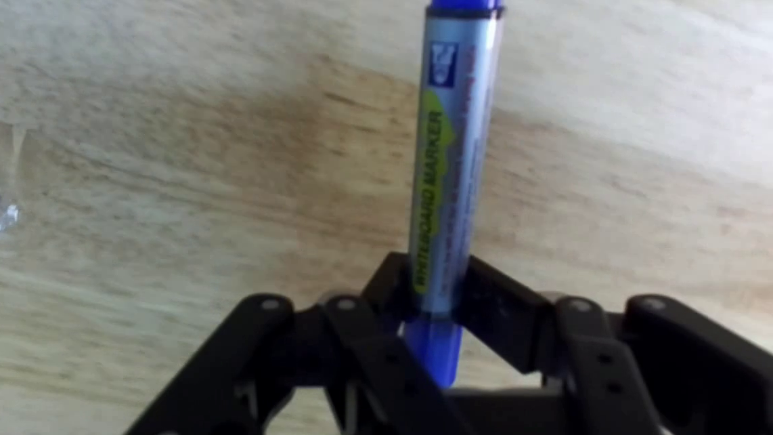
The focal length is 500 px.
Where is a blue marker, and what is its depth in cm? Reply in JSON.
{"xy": [451, 167], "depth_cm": 12.7}
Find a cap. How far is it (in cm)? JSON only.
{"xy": [435, 353], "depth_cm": 9.8}
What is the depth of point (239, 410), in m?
0.089
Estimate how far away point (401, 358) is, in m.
0.097
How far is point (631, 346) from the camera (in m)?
0.114
